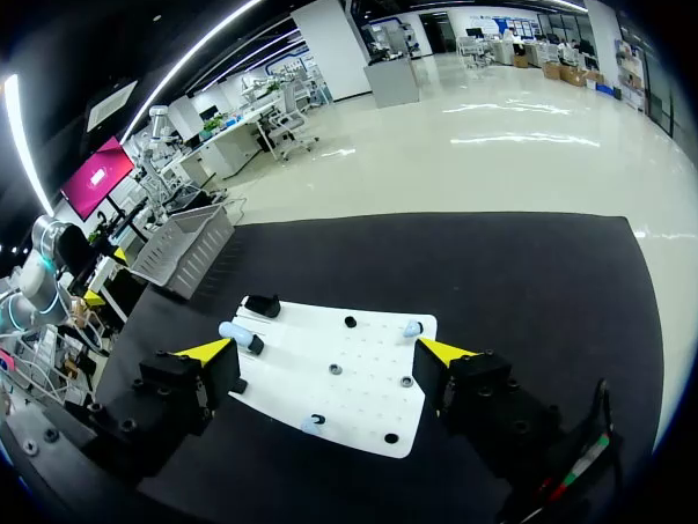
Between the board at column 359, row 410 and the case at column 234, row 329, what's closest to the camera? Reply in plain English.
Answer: The board.
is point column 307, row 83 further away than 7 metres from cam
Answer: no
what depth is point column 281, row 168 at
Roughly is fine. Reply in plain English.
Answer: Somewhere near 2.89 metres.
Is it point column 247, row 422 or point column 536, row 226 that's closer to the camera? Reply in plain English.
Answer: Point column 247, row 422 is nearer.
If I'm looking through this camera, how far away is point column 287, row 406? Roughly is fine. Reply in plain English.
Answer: The depth is 0.24 metres.
